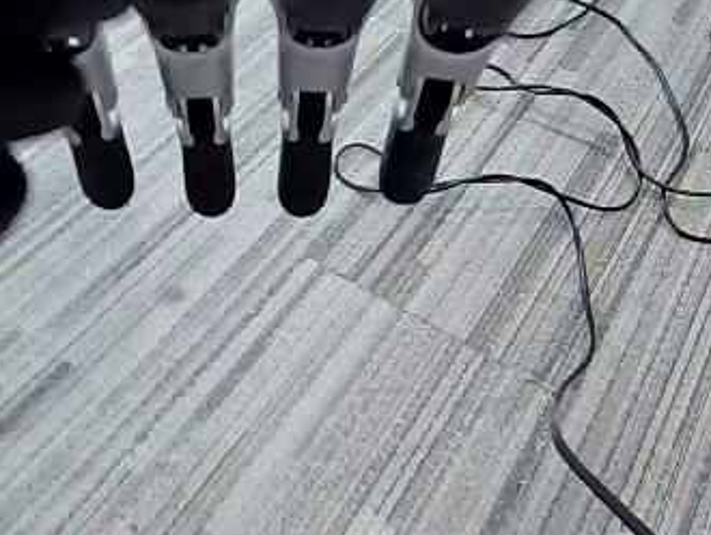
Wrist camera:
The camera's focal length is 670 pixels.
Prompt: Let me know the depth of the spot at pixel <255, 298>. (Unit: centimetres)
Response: 80.0 cm.

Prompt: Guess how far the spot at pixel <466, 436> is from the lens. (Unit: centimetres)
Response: 71.3 cm.

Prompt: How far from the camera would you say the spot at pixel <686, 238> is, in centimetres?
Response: 93.3 cm.

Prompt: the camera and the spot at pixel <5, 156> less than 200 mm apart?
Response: Yes.

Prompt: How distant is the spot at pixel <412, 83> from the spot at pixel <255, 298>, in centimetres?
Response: 67.5 cm.

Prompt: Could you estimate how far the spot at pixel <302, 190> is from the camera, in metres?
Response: 0.178 m.

